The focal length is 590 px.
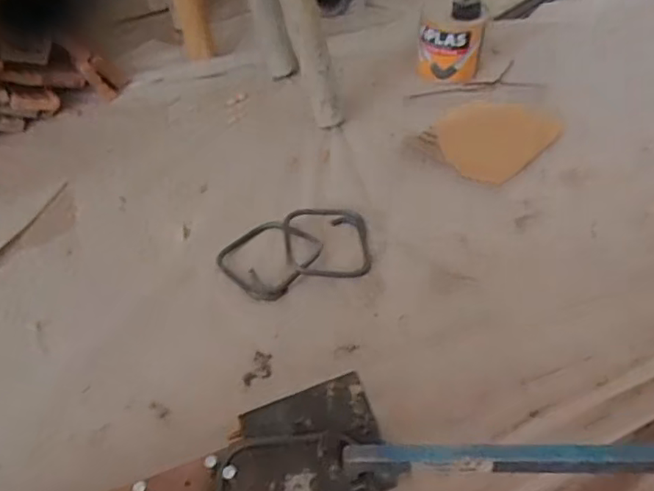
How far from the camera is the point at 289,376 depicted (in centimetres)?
56.8

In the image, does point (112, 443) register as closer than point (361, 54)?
Yes

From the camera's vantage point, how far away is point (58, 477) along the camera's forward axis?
50.9cm

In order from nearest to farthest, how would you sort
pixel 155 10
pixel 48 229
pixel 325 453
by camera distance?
pixel 325 453
pixel 48 229
pixel 155 10

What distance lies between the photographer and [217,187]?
0.737 m

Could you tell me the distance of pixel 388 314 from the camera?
0.605 metres

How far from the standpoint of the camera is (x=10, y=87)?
803mm

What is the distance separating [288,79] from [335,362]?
0.489m

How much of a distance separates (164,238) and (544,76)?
0.577m

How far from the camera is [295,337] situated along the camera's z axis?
59.2 centimetres

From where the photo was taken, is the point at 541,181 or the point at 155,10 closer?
the point at 541,181

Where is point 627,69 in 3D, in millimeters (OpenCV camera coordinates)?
(448, -262, 873)

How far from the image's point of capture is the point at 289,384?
1.850ft

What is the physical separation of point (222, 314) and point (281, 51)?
1.466 ft

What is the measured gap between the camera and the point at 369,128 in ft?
2.584

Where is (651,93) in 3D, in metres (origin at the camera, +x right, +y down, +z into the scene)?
(0.464, -0.217, 0.839)

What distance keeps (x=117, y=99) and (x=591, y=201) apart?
26.36 inches

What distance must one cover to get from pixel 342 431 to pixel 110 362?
290 millimetres

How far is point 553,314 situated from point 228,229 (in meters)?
0.367

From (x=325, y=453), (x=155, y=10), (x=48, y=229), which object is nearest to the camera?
(x=325, y=453)

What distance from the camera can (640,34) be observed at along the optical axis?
3.073 feet

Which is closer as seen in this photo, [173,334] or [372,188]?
[173,334]

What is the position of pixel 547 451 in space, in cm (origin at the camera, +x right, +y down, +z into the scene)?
(13.6, 12.8, 36.4)
